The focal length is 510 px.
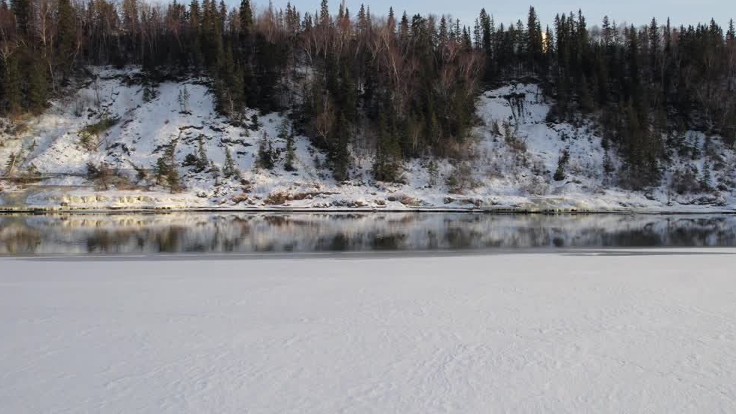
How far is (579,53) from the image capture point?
6361 cm

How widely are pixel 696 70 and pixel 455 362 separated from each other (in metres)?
64.2

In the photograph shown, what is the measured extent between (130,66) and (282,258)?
5396 centimetres

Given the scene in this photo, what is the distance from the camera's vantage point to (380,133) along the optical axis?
46.9 meters

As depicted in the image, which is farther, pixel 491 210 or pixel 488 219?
pixel 491 210

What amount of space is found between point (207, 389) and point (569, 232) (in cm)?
2417

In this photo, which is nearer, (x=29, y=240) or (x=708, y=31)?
(x=29, y=240)

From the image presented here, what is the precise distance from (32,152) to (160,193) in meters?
13.2

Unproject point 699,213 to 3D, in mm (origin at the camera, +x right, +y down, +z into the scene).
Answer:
(26189, 509, 39158)

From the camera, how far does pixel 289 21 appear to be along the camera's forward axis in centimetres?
7157

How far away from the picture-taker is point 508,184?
1788 inches

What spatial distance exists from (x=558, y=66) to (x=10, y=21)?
211 ft

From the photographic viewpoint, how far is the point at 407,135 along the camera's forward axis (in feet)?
157

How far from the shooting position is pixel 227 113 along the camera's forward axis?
51.0 m

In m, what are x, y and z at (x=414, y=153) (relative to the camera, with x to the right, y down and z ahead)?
(4.53, -5.18, 48.59)

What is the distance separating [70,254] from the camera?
1736 centimetres

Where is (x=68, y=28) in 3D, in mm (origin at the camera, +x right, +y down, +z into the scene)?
(-33283, -19994, 57739)

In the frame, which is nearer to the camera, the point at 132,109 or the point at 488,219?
the point at 488,219

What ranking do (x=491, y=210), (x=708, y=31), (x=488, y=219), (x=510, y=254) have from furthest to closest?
(x=708, y=31), (x=491, y=210), (x=488, y=219), (x=510, y=254)

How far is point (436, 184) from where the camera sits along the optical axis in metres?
45.1

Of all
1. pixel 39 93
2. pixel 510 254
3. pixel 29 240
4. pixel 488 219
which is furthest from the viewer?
pixel 39 93

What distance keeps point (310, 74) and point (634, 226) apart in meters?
39.3

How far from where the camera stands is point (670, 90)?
57.9 m
